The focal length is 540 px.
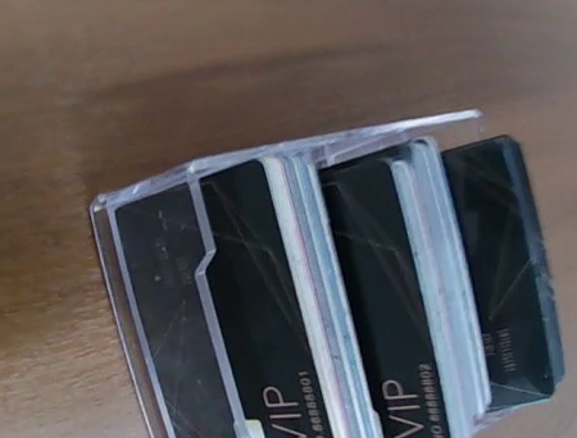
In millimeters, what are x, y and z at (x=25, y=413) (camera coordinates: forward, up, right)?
(142, -60, -80)

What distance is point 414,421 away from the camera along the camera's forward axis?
5.55 inches

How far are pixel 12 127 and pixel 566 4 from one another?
408mm

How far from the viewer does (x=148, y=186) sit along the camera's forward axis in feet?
0.49

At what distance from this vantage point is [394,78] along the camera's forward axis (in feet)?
0.79

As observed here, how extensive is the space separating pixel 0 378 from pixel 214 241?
0.262 ft

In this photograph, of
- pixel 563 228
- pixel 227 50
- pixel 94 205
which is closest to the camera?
pixel 94 205

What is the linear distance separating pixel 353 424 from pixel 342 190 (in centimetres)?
6.3

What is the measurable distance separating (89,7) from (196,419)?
0.469ft

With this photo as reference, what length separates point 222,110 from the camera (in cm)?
19.4

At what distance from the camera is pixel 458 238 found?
0.491 feet

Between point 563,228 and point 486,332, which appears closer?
point 486,332

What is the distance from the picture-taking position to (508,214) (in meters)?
0.15

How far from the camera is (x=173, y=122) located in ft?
0.60

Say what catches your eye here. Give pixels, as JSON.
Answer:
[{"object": "small clear rack", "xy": [139, 250]}]

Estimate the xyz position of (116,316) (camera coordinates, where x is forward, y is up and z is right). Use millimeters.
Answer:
(162, -31, -54)

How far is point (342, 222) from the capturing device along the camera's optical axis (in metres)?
0.15

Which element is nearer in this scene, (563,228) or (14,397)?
(14,397)
